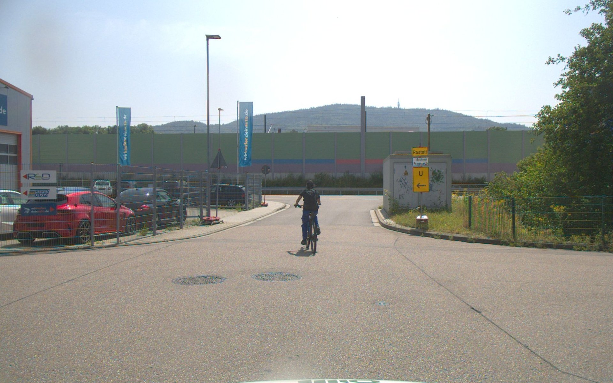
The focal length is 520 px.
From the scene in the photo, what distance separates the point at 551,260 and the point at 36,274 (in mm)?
10183

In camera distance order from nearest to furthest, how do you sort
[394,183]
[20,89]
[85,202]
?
[85,202], [394,183], [20,89]

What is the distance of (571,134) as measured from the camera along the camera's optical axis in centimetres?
1803

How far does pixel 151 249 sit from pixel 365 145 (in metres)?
49.2

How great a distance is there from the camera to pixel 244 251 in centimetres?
1188

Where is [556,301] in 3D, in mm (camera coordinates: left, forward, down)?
(-3359, 7052, 1475)

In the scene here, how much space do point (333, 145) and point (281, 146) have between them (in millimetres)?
6170

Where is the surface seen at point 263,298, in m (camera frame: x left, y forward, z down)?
(0.65, 6.99, 1.42)

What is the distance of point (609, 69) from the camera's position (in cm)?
1758

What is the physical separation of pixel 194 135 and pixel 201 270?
182 ft

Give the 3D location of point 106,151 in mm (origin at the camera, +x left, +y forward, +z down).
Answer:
(25517, 64205, -4383)

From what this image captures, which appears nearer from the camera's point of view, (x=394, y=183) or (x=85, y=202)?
(x=85, y=202)

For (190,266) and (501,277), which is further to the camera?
(190,266)

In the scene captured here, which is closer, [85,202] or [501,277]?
[501,277]

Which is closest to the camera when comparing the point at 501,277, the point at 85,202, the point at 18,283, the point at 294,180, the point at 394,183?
the point at 18,283

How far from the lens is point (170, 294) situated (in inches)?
282

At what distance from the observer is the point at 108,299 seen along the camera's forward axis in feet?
22.3

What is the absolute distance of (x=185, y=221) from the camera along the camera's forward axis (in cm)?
1941

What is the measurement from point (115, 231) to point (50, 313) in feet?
33.2

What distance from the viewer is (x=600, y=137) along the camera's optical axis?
17891 mm

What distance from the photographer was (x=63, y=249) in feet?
43.1

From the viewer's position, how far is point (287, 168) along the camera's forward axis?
202 ft

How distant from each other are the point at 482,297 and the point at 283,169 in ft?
179
